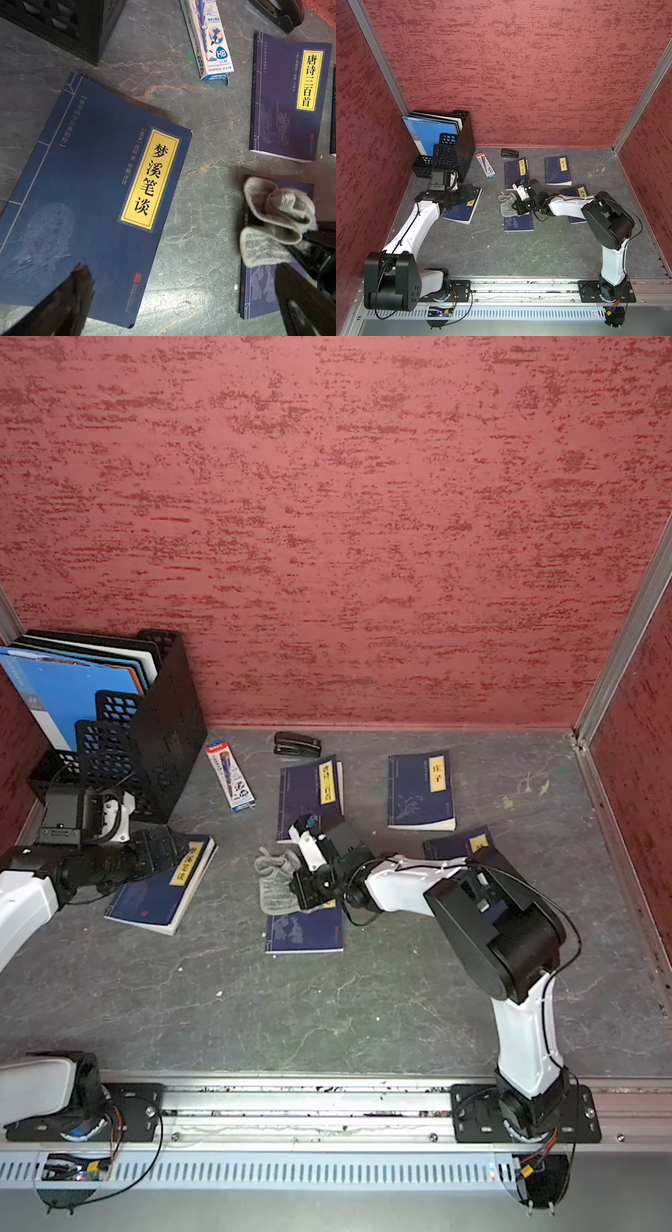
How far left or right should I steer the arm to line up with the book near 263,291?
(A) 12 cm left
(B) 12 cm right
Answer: (B) 12 cm right
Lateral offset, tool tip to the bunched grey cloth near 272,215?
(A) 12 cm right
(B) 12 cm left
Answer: (A) 12 cm right
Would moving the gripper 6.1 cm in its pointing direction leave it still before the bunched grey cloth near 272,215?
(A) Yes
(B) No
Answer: (A) Yes
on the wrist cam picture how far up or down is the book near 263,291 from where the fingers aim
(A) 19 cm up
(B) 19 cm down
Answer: (B) 19 cm down
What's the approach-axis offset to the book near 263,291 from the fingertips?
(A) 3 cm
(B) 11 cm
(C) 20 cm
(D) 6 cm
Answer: (B) 11 cm
